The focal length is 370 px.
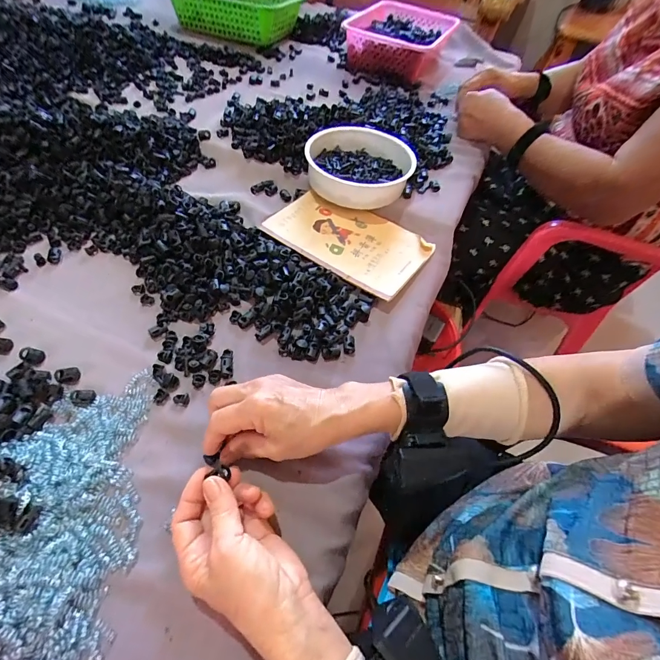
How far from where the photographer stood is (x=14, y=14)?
2.072ft

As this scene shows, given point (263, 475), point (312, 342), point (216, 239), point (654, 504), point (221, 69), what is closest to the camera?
point (654, 504)

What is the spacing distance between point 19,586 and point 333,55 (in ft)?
3.64

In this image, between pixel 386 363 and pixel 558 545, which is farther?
pixel 386 363

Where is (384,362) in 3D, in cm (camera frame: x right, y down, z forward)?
(5.8, 3.6, 40.8)

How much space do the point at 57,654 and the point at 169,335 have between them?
264mm

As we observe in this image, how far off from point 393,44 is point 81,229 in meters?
0.79

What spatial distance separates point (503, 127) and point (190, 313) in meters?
0.65

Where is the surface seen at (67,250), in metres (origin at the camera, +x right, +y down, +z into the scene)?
(-0.334, -0.101, 0.448)

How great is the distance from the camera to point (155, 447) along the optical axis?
0.32m

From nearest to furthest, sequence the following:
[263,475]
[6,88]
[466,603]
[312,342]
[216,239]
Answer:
[466,603] → [263,475] → [312,342] → [216,239] → [6,88]

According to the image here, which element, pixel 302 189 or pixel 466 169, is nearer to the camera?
pixel 302 189

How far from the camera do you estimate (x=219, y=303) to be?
42.5 centimetres

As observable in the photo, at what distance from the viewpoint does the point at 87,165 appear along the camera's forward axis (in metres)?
0.50

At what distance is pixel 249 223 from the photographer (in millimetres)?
528

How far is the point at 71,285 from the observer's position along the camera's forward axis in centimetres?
41.9

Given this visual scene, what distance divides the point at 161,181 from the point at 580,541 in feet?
2.07

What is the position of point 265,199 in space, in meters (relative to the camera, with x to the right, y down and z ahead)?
(-0.101, -0.201, 0.566)

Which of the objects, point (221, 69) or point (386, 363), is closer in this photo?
point (386, 363)

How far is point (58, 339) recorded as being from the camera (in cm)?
37.1

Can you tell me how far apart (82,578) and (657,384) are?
16.86 inches

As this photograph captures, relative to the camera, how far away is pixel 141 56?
724mm

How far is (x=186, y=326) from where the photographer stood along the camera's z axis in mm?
404
